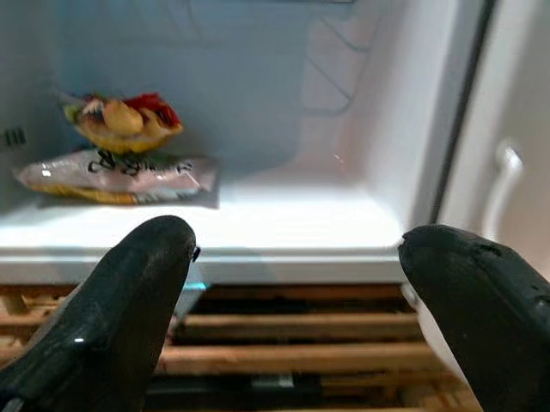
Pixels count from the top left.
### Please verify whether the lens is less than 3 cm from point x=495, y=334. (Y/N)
N

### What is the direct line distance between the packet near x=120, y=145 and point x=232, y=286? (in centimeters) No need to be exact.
16

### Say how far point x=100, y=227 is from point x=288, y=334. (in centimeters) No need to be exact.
18

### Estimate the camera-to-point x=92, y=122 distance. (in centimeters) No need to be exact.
29

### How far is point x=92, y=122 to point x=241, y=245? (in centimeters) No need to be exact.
16

